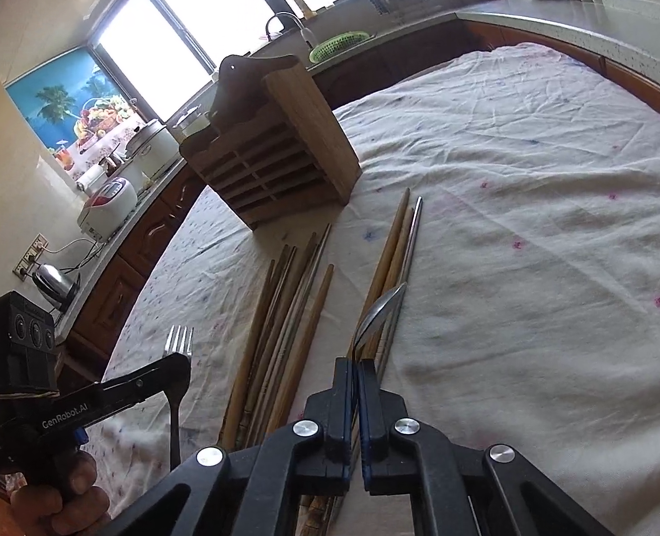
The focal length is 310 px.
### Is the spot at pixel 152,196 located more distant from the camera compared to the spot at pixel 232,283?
yes

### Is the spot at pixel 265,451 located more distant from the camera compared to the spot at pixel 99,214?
no

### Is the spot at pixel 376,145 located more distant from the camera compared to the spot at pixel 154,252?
no

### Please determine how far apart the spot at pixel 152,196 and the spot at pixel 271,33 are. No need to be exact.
113 centimeters

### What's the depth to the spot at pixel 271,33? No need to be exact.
139 centimeters

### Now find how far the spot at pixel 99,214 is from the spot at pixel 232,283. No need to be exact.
121 centimeters

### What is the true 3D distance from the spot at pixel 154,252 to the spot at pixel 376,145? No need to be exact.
115 centimeters

